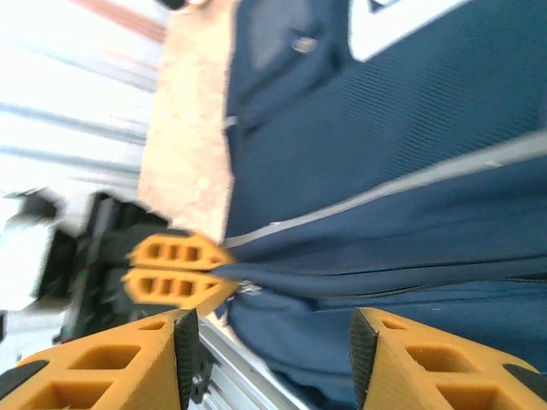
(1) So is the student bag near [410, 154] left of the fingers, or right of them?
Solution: right
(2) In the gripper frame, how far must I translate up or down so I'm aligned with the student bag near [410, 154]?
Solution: up 14mm
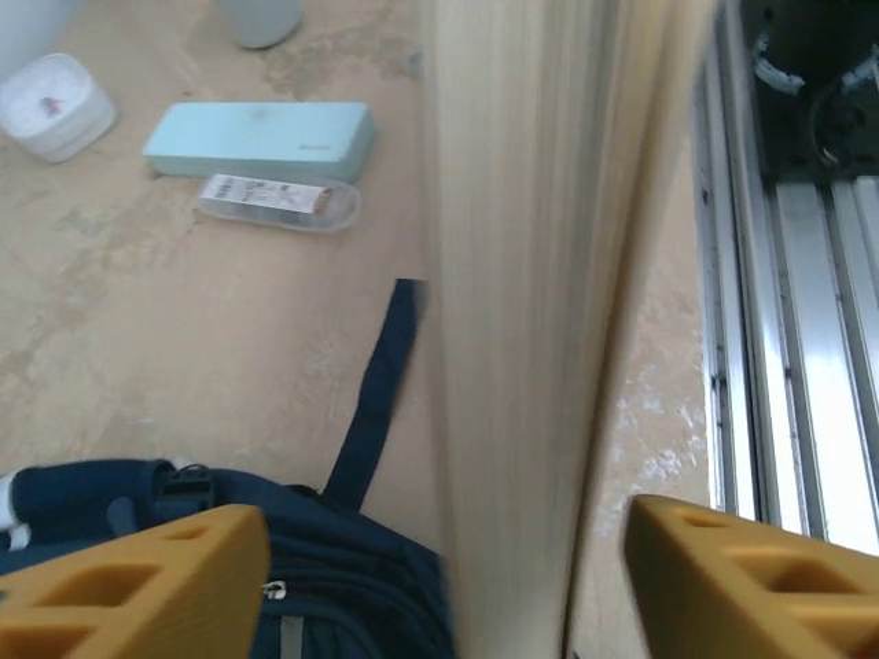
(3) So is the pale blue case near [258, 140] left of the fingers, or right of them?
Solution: left
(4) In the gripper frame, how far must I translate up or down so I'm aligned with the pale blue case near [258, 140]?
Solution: up 18mm
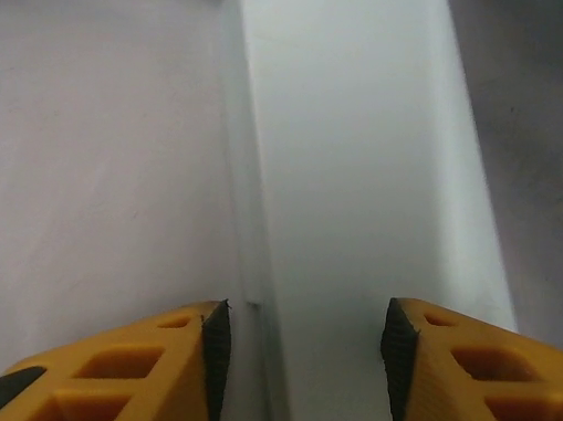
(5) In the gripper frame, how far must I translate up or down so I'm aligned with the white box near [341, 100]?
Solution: up 38mm
